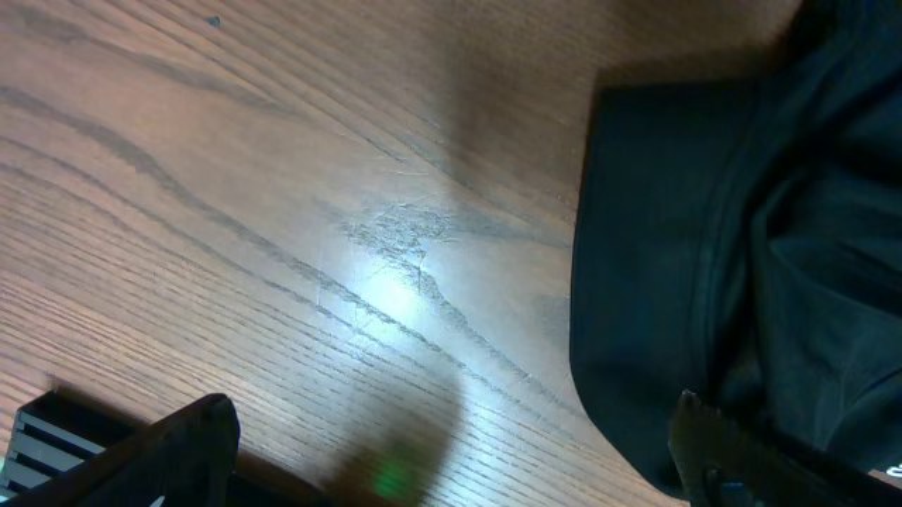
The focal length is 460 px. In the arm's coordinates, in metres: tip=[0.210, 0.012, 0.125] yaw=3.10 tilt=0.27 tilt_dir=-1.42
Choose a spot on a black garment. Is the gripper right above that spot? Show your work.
Black garment: pixel (737, 248)
Going straight down, the gripper lands at: (467, 268)
Offset right in the image ≈ 0.130 m
Offset up in the image ≈ 0.014 m
Image right, in the arm's axes = (cos(yaw), sin(yaw)) = (cos(3.10), sin(3.10)) = (-0.999, 0.042)
Image up, in the arm's axes = (-sin(yaw), cos(yaw)) = (-0.042, -0.999)
Move = offset right · image right + offset up · image up = 0.130 · (-0.999, 0.042) + 0.014 · (-0.042, -0.999) = (-0.130, -0.009) m
New position = tip + move = (0.210, 0.012) + (-0.130, -0.009) = (0.080, 0.003) m
Distance to move = √((-0.130)² + (-0.009)²) = 0.130 m
Lined up (within 0.02 m)? 0.130 ≥ 0.02, so no
